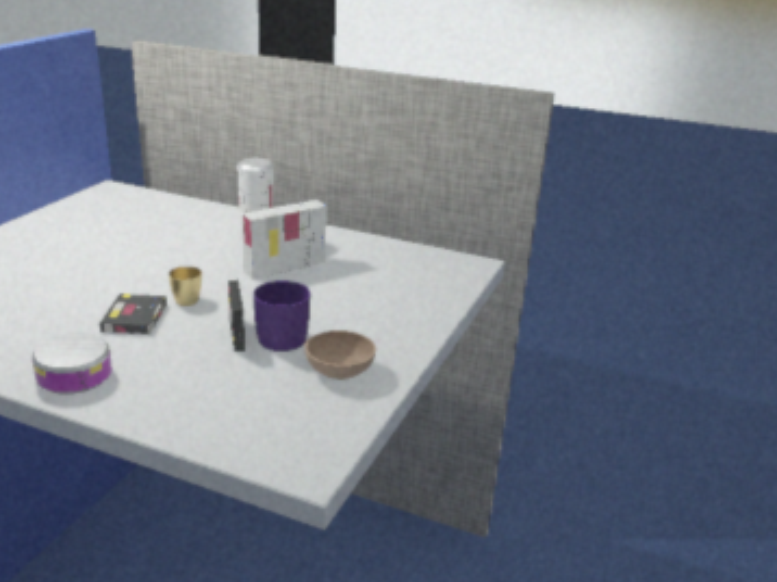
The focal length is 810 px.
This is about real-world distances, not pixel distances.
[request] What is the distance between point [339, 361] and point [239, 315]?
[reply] 131 millimetres
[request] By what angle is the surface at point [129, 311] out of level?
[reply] 0°
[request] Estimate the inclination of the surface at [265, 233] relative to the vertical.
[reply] 0°
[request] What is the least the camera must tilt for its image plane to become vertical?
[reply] 26°
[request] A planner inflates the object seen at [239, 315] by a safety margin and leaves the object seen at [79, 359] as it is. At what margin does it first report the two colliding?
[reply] 144 millimetres
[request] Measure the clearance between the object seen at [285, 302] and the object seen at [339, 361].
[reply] 23 millimetres
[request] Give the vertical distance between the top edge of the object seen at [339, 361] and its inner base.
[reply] 26 millimetres
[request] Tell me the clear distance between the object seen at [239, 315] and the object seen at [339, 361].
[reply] 79 millimetres
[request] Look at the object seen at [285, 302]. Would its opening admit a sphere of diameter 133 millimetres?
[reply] No
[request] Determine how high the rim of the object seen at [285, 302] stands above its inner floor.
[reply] 61 millimetres
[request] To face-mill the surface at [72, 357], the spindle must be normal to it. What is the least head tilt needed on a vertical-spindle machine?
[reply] 2°
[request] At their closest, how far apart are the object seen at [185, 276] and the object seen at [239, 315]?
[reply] 57 millimetres
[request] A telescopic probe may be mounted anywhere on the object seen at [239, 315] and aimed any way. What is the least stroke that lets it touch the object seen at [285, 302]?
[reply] 13 millimetres
